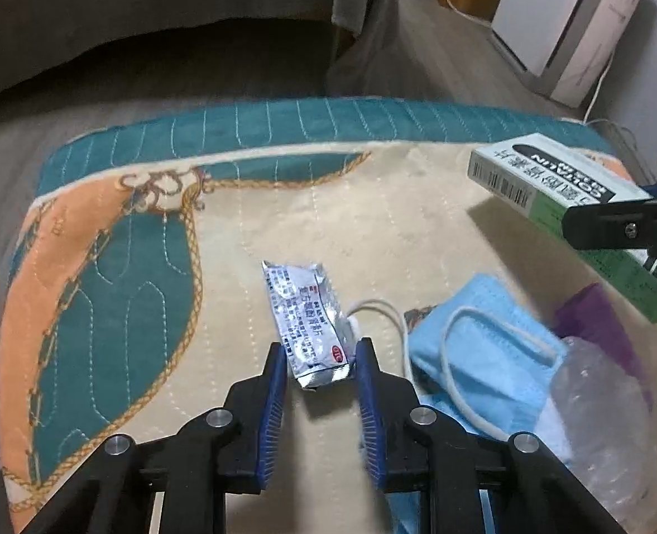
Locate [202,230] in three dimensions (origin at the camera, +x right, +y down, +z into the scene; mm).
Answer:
(-60, -17, 157)

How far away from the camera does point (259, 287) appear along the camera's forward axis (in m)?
0.149

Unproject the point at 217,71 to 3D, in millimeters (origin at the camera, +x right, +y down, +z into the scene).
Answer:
(-230, -407, 608)

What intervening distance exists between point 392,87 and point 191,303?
2.210 ft

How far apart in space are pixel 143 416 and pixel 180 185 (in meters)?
0.114

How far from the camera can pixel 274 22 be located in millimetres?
747

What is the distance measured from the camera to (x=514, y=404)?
0.100 m

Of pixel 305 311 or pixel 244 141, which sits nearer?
pixel 305 311

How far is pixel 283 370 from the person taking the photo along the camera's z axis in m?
0.108

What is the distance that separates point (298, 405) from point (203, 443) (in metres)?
0.066

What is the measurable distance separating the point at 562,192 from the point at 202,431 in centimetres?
16.9

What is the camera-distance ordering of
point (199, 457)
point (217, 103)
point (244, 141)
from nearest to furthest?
1. point (199, 457)
2. point (244, 141)
3. point (217, 103)

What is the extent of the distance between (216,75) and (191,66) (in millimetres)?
80

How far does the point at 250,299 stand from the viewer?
14.6 centimetres

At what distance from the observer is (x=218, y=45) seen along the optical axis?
26.07 inches

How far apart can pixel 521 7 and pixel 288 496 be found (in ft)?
4.117

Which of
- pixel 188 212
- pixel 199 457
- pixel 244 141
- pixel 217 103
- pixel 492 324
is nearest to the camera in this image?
pixel 199 457

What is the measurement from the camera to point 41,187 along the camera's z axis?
0.514ft

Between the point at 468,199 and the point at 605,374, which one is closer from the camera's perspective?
the point at 605,374

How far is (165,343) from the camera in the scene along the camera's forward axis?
13.1 cm

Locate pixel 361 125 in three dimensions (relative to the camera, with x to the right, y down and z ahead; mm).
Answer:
(21, -86, 197)

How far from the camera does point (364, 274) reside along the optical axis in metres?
0.160

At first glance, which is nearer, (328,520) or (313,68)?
(328,520)
